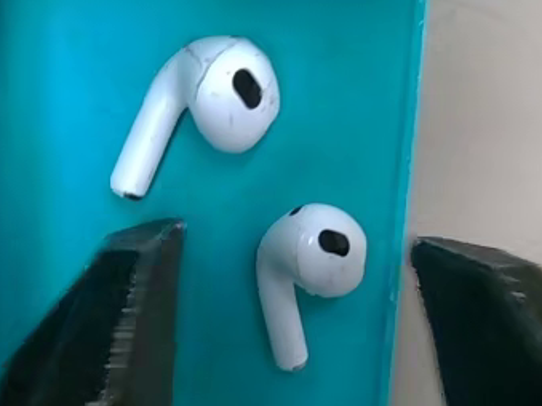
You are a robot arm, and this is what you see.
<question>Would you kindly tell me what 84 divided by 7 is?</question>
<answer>84 divided by 7 is 12.</answer>
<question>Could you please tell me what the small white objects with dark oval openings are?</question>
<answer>They are wireless earbuds.</answer>
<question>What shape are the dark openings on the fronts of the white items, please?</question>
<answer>The dark openings are oval.</answer>
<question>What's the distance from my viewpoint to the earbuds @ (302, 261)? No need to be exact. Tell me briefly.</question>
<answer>It's 101 mm away.</answer>
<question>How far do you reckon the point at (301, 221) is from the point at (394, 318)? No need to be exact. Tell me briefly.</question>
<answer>My estimate is 28 mm.</answer>
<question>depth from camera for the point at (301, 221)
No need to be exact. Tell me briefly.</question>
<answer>Depth: 103 mm.</answer>
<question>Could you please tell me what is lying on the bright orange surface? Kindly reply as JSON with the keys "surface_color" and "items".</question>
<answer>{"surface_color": "teal, not orange", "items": "two white earbuds"}</answer>
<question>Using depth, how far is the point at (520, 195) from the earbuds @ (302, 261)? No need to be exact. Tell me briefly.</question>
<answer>Best guess: 44 mm.</answer>
